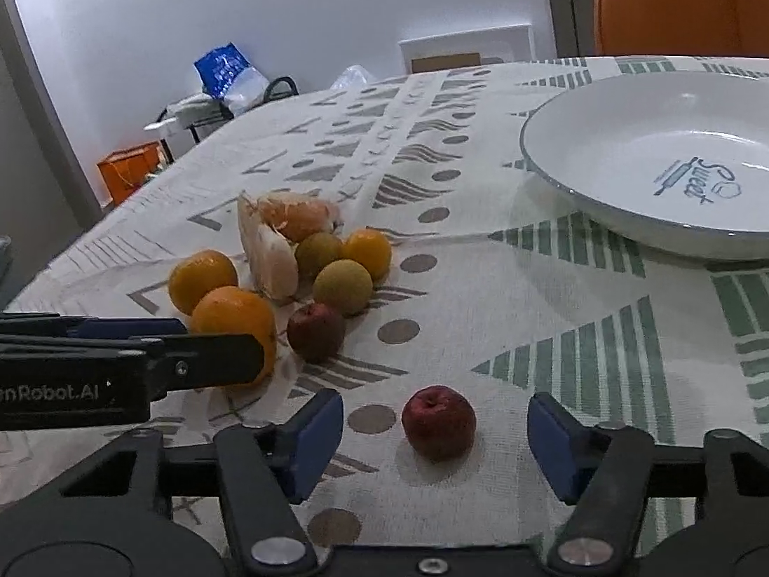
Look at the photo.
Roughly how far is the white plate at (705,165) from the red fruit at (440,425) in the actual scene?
22.7 cm
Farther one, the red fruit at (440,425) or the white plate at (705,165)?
the white plate
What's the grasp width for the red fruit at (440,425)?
2.4 cm
